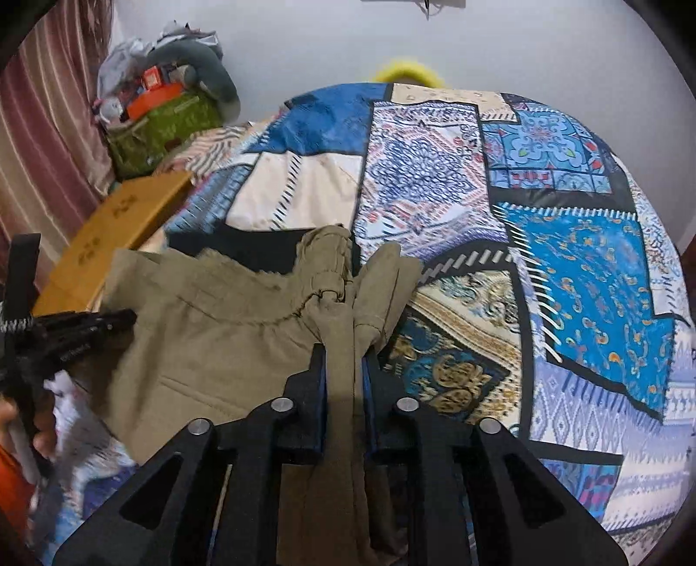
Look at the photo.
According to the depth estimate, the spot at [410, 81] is 35.0 in from the camera.
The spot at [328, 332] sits 4.7 in from the camera.
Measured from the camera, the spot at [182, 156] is 24.0 in away.
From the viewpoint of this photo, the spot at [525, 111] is 11.7 in away.
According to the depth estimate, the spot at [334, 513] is 2.9 in from the camera.
